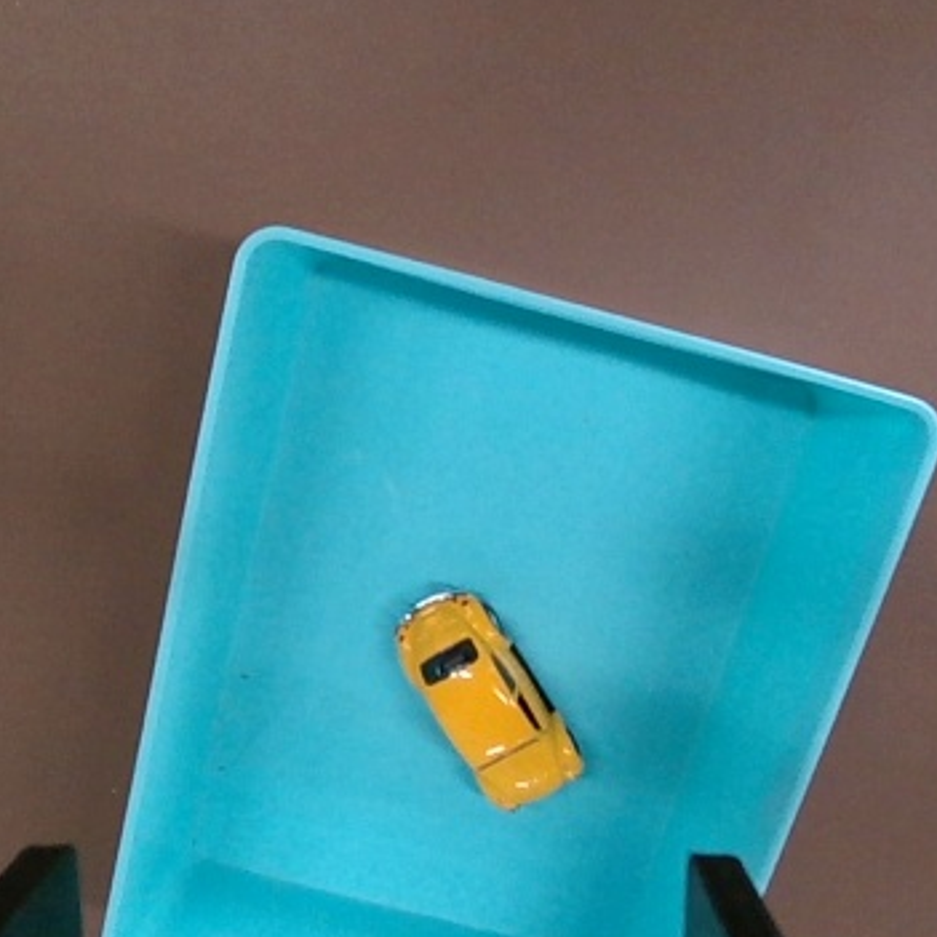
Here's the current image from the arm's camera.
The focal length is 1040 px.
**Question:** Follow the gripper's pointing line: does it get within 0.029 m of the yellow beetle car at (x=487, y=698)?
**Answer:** no

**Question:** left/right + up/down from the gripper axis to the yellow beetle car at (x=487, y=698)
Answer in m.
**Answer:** It's 0.025 m right and 0.056 m down.

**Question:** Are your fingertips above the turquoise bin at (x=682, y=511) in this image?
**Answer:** No.

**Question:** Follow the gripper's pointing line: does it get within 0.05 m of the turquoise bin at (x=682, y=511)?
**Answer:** no

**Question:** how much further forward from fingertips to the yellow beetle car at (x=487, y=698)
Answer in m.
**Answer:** Close to 0.272 m.

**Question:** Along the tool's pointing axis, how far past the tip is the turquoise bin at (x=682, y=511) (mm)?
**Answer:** Looks like 291 mm.

